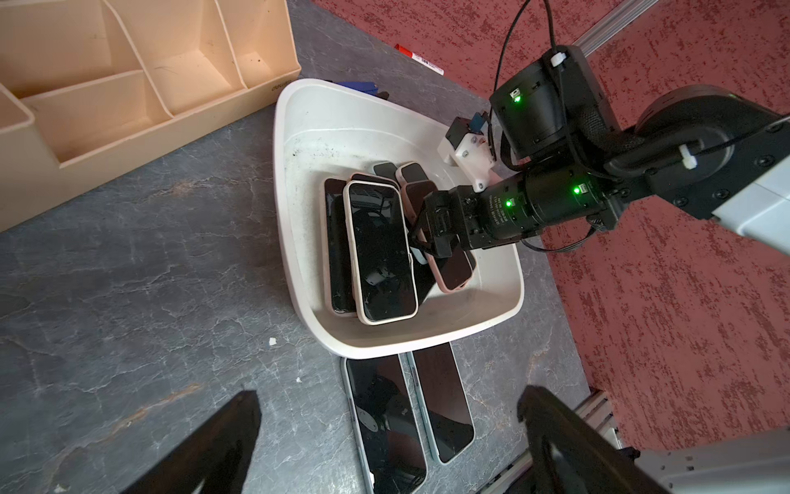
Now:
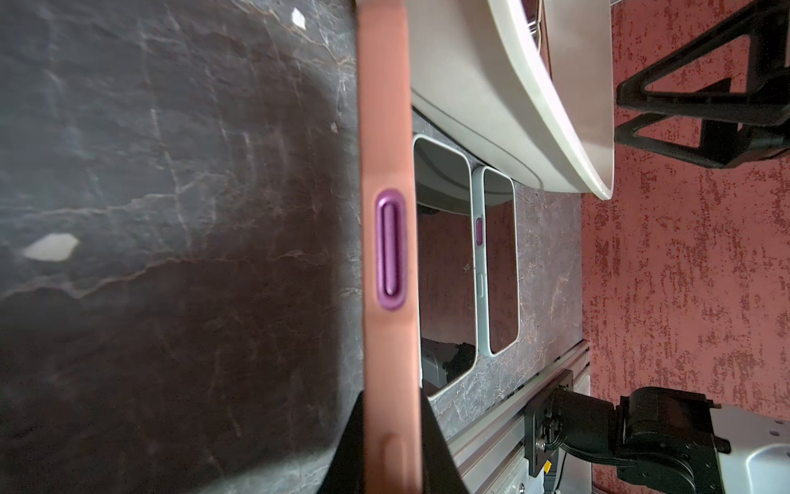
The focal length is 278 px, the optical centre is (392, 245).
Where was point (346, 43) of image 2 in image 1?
[298, 331]
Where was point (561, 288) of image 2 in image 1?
[538, 362]
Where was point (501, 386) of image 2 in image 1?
[471, 480]
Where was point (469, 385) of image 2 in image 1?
[433, 491]
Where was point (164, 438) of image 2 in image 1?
out of view
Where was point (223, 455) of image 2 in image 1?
out of view
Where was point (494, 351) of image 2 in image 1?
[447, 459]
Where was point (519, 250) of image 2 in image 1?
[470, 360]
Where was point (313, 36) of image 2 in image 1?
[280, 342]
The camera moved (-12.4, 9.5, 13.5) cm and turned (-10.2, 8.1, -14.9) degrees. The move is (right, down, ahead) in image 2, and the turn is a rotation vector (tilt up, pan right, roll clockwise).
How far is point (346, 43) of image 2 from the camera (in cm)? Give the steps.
Match in image 1: (298, 331)
Lens distortion: small, but non-square pixels can throw off triangulation
Estimated depth ≈ 14.0 cm
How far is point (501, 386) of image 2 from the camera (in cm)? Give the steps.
Match in image 1: (471, 480)
Lens distortion: small, but non-square pixels can throw off triangulation
Estimated depth ≈ 26.8 cm
